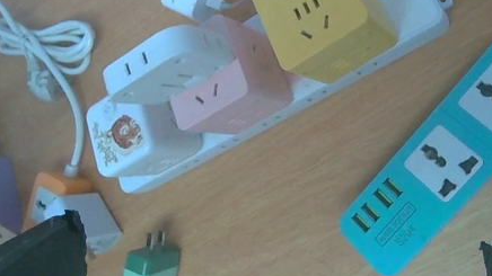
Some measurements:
Carrying the white power strip to the pink block @ (x=249, y=89) means a horizontal move to the left in the frame.
With the small green plug as the reference, the pink block @ (x=249, y=89) lies to the right in the picture.
The answer for where the pink block @ (x=249, y=89) is vertically in the image relative to the white power strip is down.
best vertical move in the frame to get away from the small green plug: up
